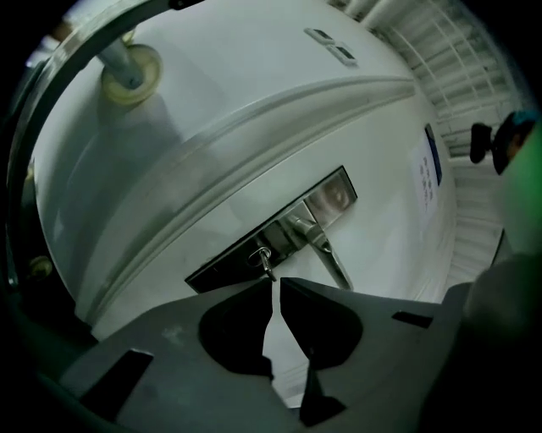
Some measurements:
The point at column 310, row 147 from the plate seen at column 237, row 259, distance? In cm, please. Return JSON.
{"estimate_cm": 20.1}
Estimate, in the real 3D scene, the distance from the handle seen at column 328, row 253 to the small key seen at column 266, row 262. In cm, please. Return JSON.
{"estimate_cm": 8.6}
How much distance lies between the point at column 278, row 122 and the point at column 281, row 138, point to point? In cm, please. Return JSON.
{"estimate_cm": 2.9}
